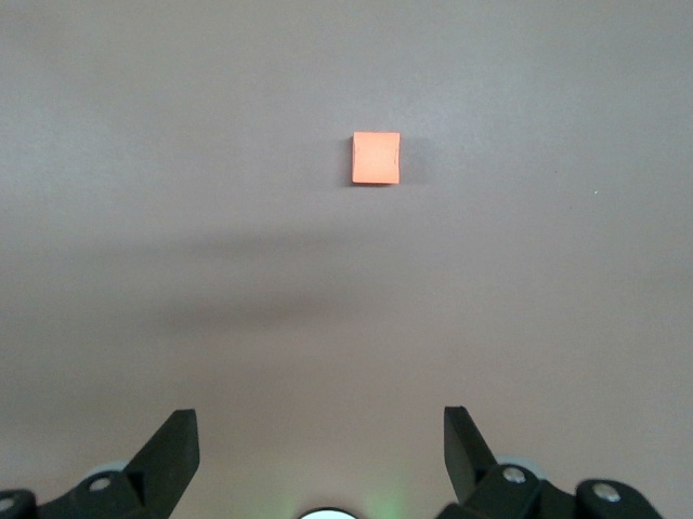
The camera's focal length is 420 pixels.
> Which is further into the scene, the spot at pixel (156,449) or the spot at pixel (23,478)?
the spot at pixel (23,478)
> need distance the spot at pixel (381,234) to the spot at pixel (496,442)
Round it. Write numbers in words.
thirty-nine centimetres
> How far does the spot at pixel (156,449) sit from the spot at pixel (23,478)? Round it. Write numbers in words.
eighty-two centimetres
